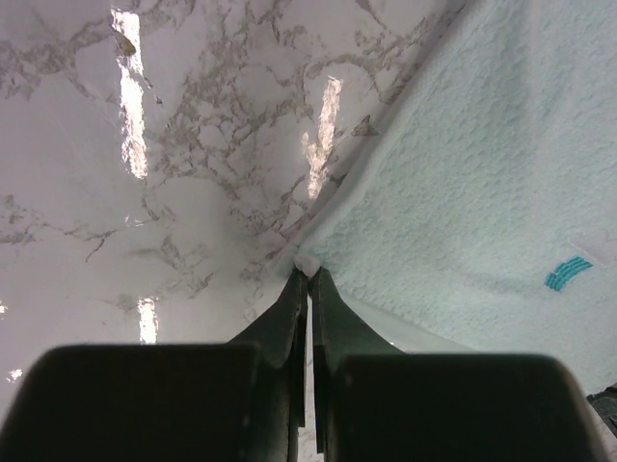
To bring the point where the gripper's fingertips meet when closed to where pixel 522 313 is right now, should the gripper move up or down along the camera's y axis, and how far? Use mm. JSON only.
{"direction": "down", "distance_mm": 21}

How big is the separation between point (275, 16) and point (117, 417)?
10.6 centimetres

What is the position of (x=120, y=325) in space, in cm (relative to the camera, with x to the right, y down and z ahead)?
(-7.7, 3.7, 14.8)

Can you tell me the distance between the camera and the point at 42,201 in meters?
0.118

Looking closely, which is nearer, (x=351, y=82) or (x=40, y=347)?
(x=351, y=82)

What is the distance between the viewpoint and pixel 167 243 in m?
0.134

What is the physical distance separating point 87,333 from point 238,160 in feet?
0.307

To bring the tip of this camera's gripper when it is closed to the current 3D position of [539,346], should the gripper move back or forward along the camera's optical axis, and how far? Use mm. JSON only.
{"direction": "forward", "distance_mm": 49}

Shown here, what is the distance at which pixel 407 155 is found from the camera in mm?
130

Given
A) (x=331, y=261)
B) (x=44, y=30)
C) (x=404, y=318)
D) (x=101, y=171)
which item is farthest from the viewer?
(x=404, y=318)

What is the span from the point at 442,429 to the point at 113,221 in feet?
0.411

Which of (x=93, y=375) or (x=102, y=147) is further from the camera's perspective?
(x=102, y=147)

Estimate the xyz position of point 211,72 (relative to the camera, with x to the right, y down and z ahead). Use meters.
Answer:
(-0.030, -0.046, 0.109)

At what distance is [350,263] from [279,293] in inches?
1.28

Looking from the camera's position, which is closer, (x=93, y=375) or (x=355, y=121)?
(x=93, y=375)

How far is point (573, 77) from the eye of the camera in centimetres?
12.6

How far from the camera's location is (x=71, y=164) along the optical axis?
0.114 meters

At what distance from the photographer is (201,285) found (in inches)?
5.75

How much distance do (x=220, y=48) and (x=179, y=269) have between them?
0.257 feet

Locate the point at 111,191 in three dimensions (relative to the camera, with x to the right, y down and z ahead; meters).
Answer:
(-0.065, -0.013, 0.121)

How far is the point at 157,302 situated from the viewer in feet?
0.480

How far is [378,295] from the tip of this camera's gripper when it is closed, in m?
0.030

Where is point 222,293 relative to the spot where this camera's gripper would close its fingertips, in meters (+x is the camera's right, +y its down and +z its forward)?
(-0.035, 0.005, 0.001)

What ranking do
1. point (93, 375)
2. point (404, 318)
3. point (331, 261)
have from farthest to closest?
point (404, 318) > point (331, 261) > point (93, 375)

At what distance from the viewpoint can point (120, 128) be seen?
0.112 meters

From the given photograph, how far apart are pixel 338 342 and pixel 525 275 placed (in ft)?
0.413

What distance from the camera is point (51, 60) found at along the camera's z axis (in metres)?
0.100
